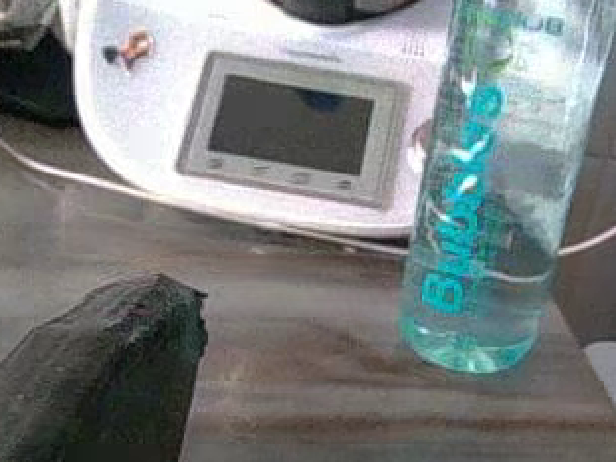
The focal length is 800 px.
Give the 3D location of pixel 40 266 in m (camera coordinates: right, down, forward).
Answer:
(-0.133, 0.018, 0.421)

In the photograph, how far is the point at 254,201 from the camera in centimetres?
47.4

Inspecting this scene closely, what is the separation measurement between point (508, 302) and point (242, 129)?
0.694ft

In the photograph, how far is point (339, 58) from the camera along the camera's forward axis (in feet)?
1.679

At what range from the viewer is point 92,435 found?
7.1cm

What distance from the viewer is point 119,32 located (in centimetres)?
52.0

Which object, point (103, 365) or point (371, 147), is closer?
point (103, 365)

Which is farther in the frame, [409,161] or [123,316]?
[409,161]

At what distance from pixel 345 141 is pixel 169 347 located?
1.329 ft

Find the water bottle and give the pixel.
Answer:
(502,108)

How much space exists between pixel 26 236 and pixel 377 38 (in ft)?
0.794

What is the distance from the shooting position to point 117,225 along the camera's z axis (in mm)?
484

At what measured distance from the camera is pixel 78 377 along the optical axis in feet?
0.242

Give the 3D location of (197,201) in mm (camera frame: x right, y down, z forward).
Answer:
(-63, -17, 476)

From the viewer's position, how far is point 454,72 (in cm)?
33.4

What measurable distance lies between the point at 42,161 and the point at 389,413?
13.49 inches

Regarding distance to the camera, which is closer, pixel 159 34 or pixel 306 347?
pixel 306 347

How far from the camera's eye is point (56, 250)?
0.442m
